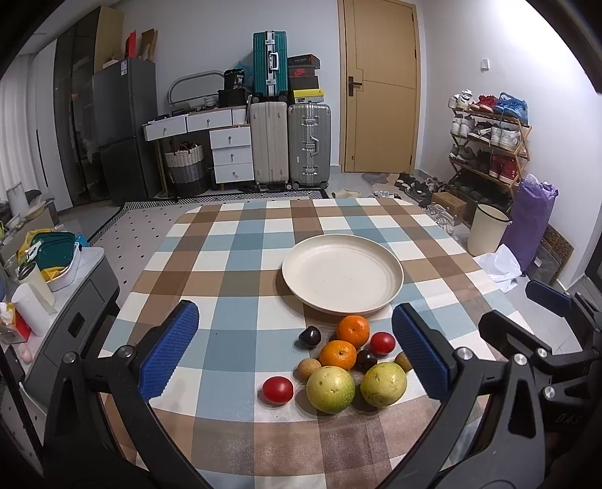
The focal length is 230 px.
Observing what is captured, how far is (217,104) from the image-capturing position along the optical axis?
171.9 cm

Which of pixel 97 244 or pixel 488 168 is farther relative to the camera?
pixel 97 244

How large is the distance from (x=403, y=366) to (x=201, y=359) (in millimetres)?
242

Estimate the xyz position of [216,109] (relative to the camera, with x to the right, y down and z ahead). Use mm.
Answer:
(-629, -1022, 1603)

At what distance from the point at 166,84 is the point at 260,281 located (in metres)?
2.469

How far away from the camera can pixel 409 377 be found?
0.212 metres

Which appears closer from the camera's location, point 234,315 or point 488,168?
point 234,315

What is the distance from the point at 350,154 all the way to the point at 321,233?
2.096 meters

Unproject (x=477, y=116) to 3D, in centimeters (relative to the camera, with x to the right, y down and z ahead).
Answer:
(133.4, -86.9, 112.0)

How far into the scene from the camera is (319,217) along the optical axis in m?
0.570

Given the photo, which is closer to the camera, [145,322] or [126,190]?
[145,322]

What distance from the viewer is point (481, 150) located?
1.214m

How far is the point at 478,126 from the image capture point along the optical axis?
111.3 centimetres

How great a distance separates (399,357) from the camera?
22.0 cm

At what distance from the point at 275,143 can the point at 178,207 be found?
0.947m

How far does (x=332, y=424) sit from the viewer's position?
0.575 feet

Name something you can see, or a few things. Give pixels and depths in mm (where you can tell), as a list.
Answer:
- shoe rack [489, 143]
- plate [342, 275]: 377 mm
- table [233, 241]: 478 mm
- wooden door [380, 87]: 1938 mm

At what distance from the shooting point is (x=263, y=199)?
1.780m
